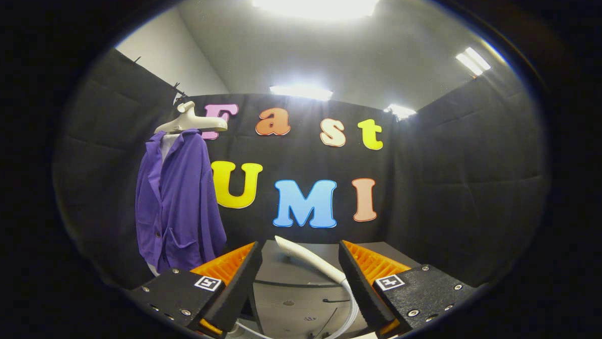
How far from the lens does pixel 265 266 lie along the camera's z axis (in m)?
0.386

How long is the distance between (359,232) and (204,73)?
2841mm

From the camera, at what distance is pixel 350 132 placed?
1.080 metres

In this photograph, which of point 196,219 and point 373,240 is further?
point 373,240

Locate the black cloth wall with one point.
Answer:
(451,187)

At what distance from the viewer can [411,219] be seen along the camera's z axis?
0.811 meters

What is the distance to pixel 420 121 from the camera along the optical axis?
2.771ft

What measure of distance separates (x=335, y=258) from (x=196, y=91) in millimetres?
2441

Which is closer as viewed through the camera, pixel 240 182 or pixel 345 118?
pixel 240 182

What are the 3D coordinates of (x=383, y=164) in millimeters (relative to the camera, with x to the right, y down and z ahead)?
(564, -45, 1038)

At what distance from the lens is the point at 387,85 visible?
7.463 feet

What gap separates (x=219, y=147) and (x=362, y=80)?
264.3 cm

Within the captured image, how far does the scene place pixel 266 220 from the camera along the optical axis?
0.856 meters

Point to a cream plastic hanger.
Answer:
[190,120]

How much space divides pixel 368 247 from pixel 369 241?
386 mm

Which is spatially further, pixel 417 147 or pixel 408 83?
pixel 408 83

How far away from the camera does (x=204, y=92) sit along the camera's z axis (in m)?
1.842

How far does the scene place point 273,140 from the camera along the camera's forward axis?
1000 millimetres

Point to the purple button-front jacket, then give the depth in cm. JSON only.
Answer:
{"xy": [178, 202], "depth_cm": 37.3}

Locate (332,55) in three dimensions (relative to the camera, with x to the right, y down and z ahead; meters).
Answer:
(0.465, -1.921, 1.824)
